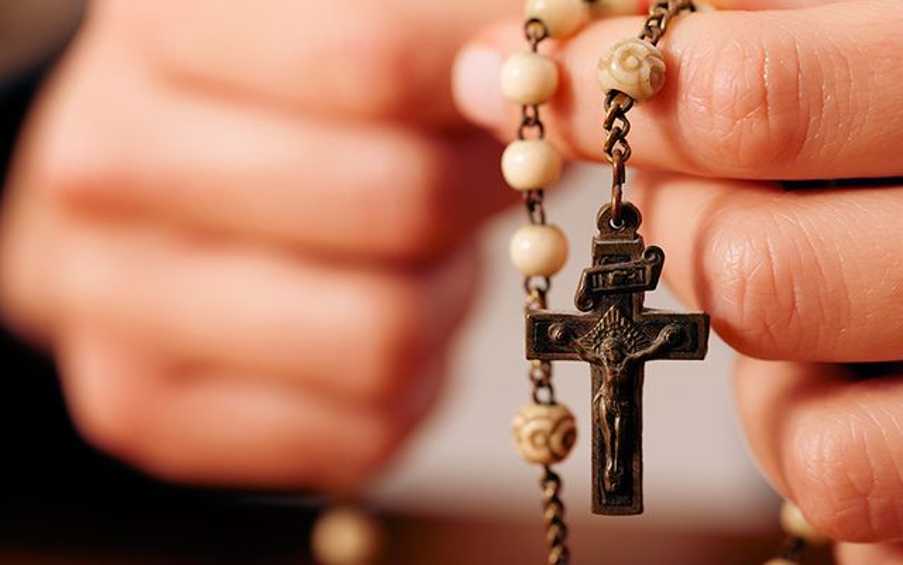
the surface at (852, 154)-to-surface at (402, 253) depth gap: 8 centimetres
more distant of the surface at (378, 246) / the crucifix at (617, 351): the surface at (378, 246)
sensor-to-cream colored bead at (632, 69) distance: 19 centimetres
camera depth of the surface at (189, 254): 30 centimetres
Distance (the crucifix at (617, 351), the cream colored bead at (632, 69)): 3 centimetres
